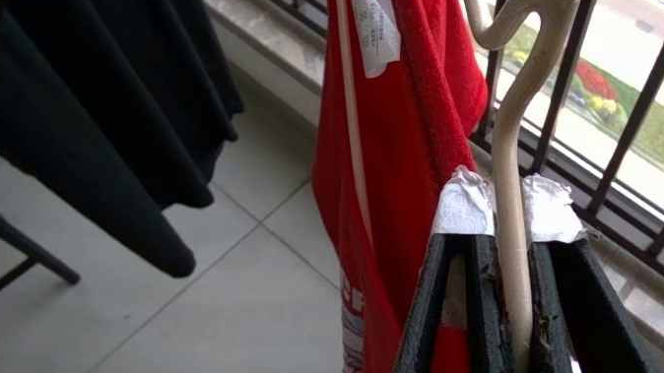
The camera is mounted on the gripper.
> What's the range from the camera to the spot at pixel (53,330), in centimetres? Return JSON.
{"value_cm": 138}
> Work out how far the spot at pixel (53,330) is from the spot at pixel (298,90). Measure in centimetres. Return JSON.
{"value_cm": 70}
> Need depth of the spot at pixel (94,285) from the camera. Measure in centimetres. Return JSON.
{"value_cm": 141}
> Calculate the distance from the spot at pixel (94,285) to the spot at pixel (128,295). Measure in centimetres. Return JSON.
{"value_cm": 8}
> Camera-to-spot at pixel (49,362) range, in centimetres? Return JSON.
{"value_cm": 135}
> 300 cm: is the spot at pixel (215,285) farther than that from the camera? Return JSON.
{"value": false}
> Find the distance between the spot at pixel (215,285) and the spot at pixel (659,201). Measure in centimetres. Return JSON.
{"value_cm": 88}
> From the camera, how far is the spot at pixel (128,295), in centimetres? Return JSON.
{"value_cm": 138}
